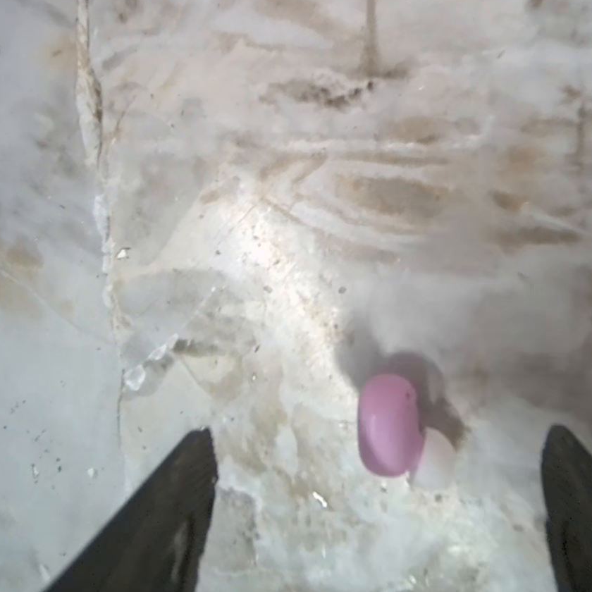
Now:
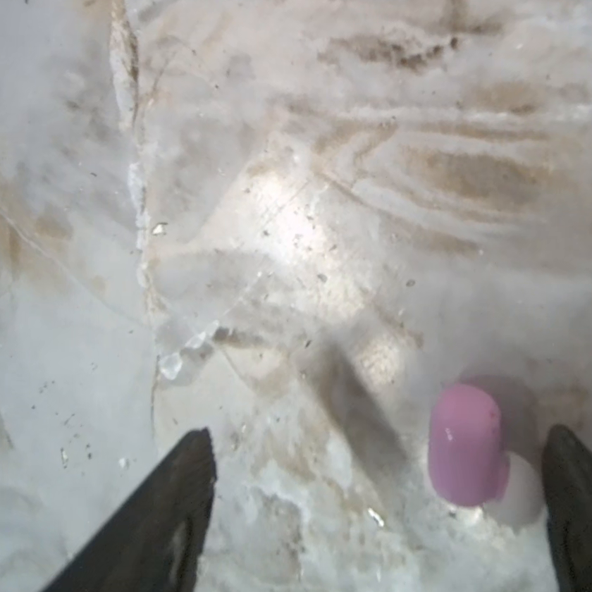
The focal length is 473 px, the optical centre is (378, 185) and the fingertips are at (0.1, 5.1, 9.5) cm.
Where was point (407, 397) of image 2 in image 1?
[343, 389]
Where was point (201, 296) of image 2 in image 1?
[161, 312]
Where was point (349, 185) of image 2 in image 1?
[288, 208]
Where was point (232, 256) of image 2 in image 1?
[189, 275]
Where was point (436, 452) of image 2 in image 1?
[367, 435]
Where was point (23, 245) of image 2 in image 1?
out of view
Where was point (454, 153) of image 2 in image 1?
[374, 177]
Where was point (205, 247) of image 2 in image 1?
[164, 268]
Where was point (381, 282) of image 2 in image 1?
[318, 290]
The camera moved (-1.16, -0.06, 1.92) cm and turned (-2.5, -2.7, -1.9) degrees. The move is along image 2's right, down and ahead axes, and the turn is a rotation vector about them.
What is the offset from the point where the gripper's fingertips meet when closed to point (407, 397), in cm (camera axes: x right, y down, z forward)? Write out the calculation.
In image 1: (343, 389)
Lens distortion: small
Without the rotation = (343, 389) rotated by (2.5, 2.7, 1.9) degrees = (360, 364)
Shift in x = 360 - 407 = -47 px
Pixels from centre = 360 - 378 = -18 px
Depth = (focal length × move right - pixels from centre × move ahead) / shift = (473 × (-1.16) - (-18) × 1.92) / (-47) = (-548.68 - (-34.56)) / (-47) = -514.12 / (-47) = 10.9 cm
Right of the camera ≈ 0.7 cm
Down from the camera ≈ 4.6 cm
Offset = (right, down, depth) - fingertips = (0.7, 4.6, 10.9) - (0.1, 5.1, 9.5) = (0.6, -0.5, 1.4) cm
Is that point where the fingertips would close? maybe
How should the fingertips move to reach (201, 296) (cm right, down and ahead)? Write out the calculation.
In image 1: (161, 312)
Lens distortion: small
Without the rotation = (161, 312) rotated by (2.5, 2.7, 1.9) degrees = (186, 281)
Shift in x = 186 - 201 = -15 px
Pixels from centre = 186 - 378 = -192 px
Depth = (focal length × move right - pixels from centre × move ahead) / shift = (473 × (-1.16) - (-192) × 1.92) / (-15) = (-548.68 - (-368.64)) / (-15) = -180.04 / (-15) = 12.0 cm
Right of the camera ≈ -4.5 cm
Down from the camera ≈ 2.6 cm
Offset = (right, down, depth) - fingertips = (-4.5, 2.6, 12.0) - (0.1, 5.1, 9.5) = (-4.6, -2.5, 2.5) cm
Is that point where the fingertips would close? no
